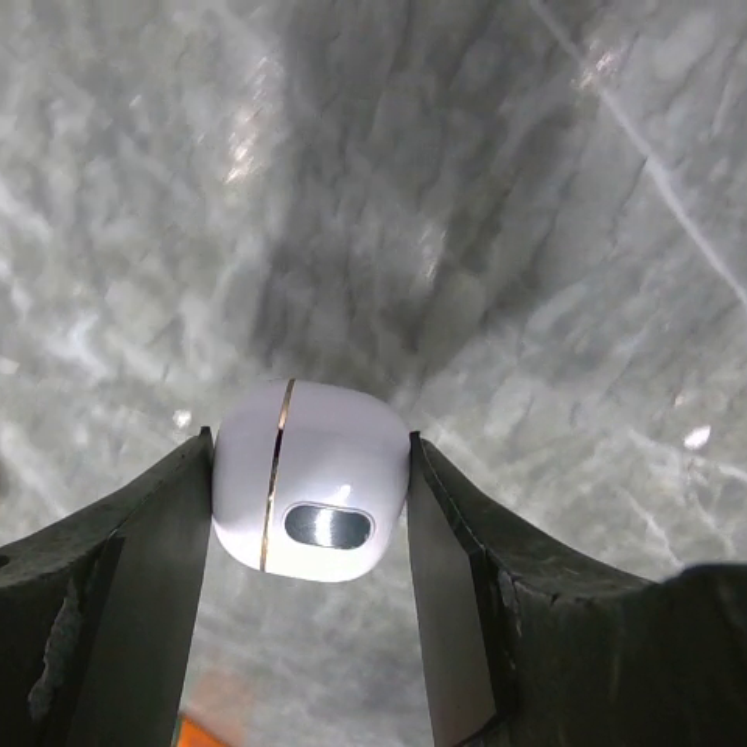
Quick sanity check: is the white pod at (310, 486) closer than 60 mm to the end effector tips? Yes.
